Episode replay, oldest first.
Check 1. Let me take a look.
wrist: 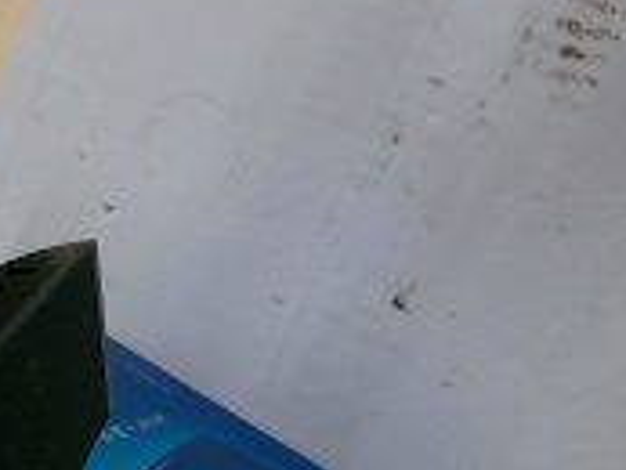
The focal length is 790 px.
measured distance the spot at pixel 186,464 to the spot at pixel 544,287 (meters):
0.172
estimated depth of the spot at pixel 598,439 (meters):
0.336
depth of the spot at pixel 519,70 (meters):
0.356
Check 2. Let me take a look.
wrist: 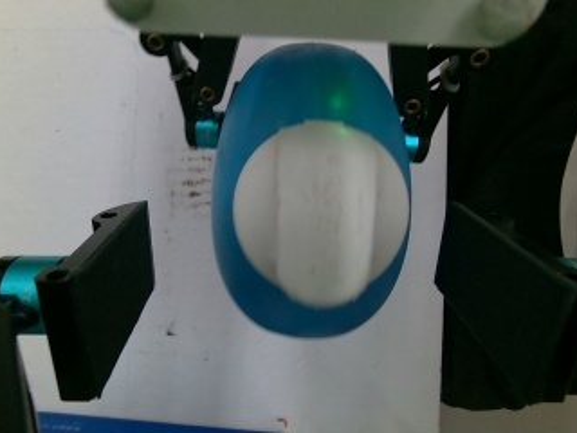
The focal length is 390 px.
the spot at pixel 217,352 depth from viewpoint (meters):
0.370
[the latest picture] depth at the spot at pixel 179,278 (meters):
0.371
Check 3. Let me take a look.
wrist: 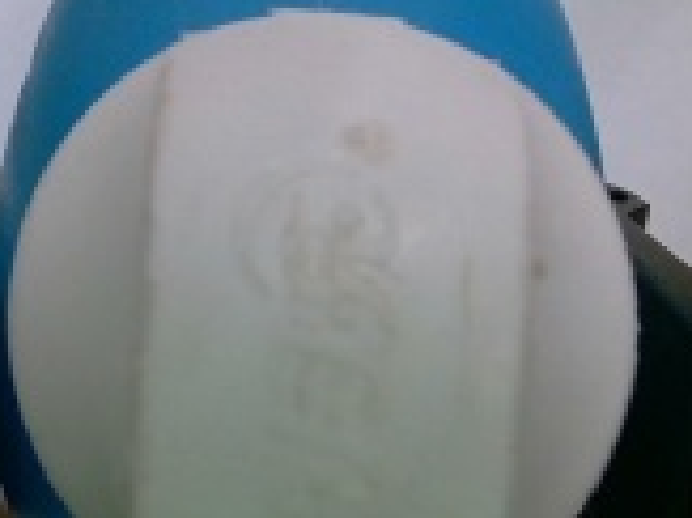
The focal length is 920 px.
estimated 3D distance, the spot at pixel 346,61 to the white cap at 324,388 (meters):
0.023
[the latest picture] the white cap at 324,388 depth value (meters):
0.059
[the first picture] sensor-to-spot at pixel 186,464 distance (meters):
0.290
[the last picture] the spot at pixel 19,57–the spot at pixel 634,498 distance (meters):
0.393
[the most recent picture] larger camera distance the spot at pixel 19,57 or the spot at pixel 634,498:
spot at pixel 19,57
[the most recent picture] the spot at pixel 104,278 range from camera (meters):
0.064
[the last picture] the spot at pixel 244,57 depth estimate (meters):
0.064
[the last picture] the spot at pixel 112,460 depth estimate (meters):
0.063
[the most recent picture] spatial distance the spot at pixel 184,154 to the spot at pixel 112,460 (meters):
0.022
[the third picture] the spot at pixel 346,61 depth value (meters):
0.064
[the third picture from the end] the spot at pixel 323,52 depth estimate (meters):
0.380
